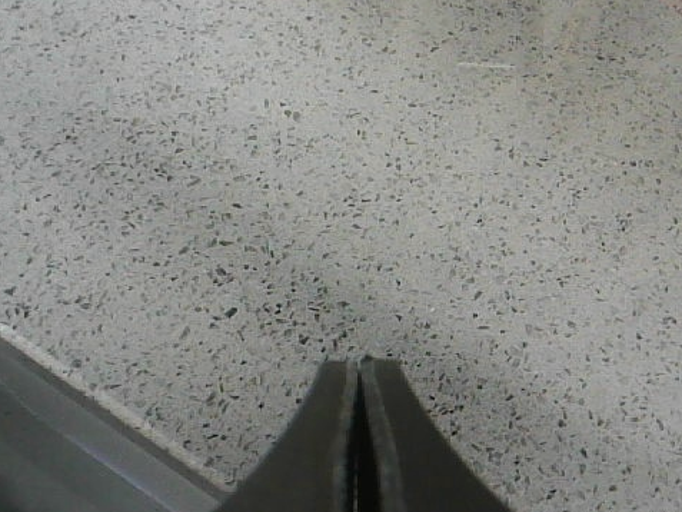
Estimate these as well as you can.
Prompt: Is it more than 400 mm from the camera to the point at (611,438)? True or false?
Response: False

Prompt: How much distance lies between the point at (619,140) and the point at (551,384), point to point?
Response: The distance is about 109 mm.

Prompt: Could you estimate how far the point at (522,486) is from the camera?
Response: Looks like 212 mm.

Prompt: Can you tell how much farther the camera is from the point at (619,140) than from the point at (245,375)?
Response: Around 61 mm deeper.

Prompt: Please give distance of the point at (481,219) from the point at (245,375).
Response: roughly 101 mm

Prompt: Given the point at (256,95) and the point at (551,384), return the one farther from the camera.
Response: That's the point at (256,95).

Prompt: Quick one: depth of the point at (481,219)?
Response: Approximately 253 mm.

